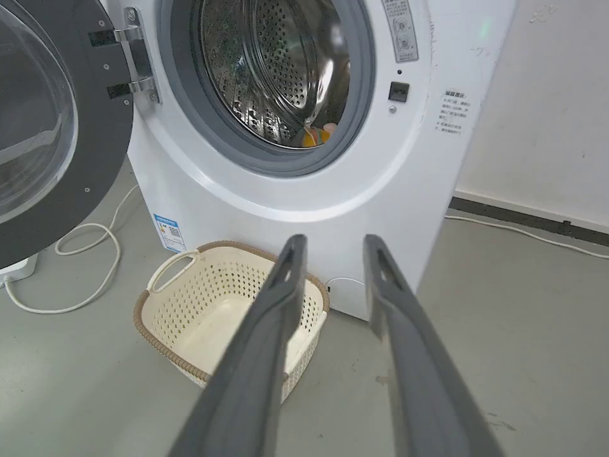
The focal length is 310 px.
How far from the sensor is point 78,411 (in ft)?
1.798

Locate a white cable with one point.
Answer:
(115,260)

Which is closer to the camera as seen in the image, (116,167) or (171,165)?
(116,167)

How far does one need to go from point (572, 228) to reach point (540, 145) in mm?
280

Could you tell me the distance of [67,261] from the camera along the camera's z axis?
32.75 inches

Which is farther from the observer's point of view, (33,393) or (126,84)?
(33,393)

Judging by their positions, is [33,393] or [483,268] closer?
[33,393]

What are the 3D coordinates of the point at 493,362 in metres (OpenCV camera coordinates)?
(0.383, 0.272, 0.596)

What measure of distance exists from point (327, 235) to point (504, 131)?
2.055ft

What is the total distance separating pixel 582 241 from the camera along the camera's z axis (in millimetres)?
843

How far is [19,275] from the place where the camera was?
2.566 feet

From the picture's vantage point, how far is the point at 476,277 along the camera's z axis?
30.28 inches

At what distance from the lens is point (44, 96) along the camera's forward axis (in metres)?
0.380

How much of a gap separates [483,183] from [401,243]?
0.588 m

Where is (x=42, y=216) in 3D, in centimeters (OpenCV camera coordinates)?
(-38.8, -1.7, 47.8)

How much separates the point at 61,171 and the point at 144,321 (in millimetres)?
262

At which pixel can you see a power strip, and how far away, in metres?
(11, 275), 0.770 metres

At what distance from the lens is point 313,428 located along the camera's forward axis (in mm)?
523

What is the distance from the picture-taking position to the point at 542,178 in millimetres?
813
